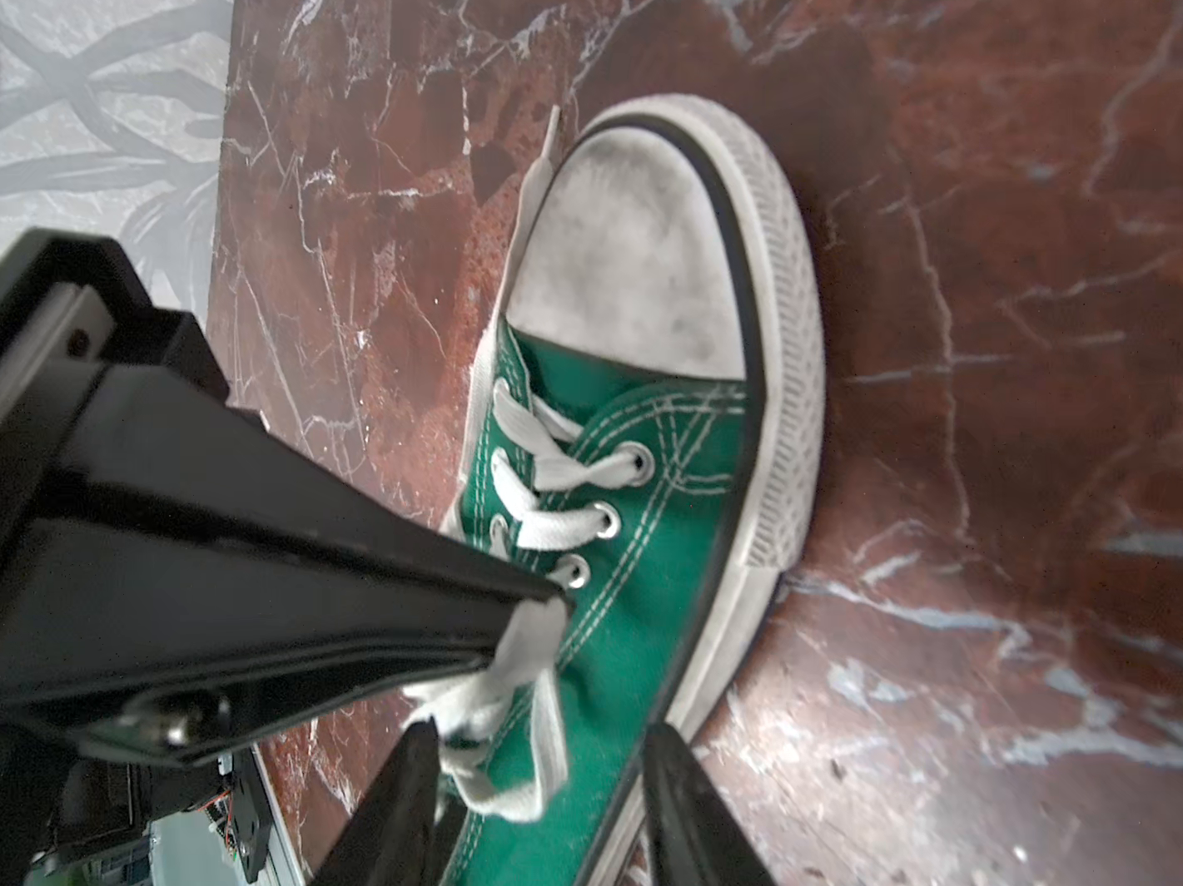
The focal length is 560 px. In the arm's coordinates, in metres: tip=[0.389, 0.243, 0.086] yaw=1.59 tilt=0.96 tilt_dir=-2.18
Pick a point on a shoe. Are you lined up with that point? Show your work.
Shoe: at (638, 468)
Going straight down, the gripper lands at: (704, 665)
Error right in the picture ≈ -0.008 m
Error up in the picture ≈ 0.042 m
Picture right, in the arm's axes = (cos(yaw), sin(yaw)) = (cos(1.59), sin(1.59)) = (-0.019, 1.000)
Picture up, in the arm's axes = (-sin(yaw), cos(yaw)) = (-1.000, -0.019)
Move = error right × picture right + error up × picture up = -0.008 × (-0.019, 1.000) + 0.042 × (-1.000, -0.019) = (-0.042, -0.009) m
New position = tip + move = (0.389, 0.243) + (-0.042, -0.009) = (0.347, 0.234) m
Length of the move = √((-0.042)² + (-0.009)²) = 0.043 m
Lined up (within 0.02 m)? 0.043 ≥ 0.02, so no
